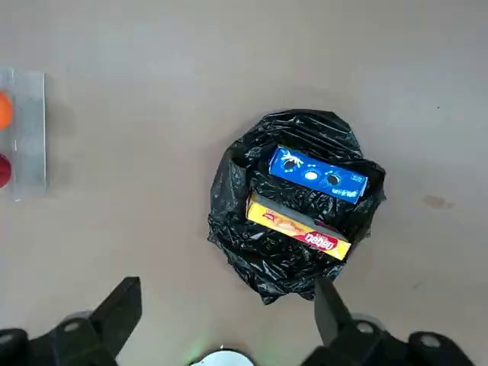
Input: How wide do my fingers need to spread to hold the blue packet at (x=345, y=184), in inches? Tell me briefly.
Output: My estimate is 2.0 inches.
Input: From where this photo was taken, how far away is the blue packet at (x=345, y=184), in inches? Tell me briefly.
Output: It's 21.3 inches away.
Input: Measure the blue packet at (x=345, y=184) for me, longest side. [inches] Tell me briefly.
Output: 7.2 inches or so.
